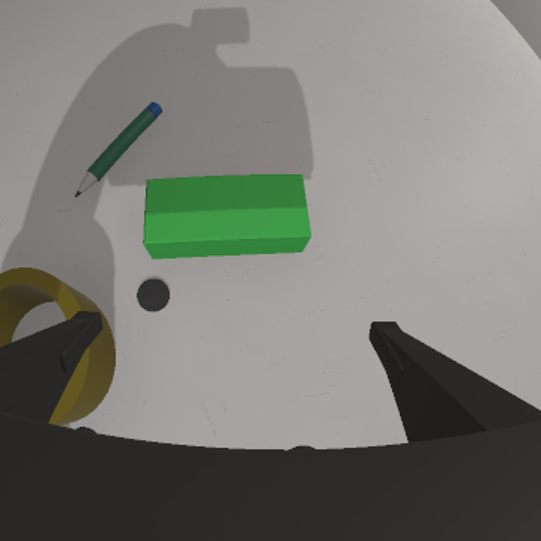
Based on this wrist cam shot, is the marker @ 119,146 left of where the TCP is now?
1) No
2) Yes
2) Yes
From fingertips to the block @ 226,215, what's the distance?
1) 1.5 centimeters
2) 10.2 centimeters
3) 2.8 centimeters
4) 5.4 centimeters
2) 10.2 centimeters
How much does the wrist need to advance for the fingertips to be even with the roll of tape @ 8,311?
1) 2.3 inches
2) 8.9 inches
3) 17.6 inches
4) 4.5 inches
1) 2.3 inches
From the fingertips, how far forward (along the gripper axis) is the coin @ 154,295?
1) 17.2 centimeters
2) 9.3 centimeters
2) 9.3 centimeters
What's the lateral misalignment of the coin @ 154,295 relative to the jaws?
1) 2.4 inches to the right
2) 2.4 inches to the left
2) 2.4 inches to the left
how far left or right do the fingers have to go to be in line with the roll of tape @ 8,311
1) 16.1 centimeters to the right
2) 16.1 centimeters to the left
2) 16.1 centimeters to the left
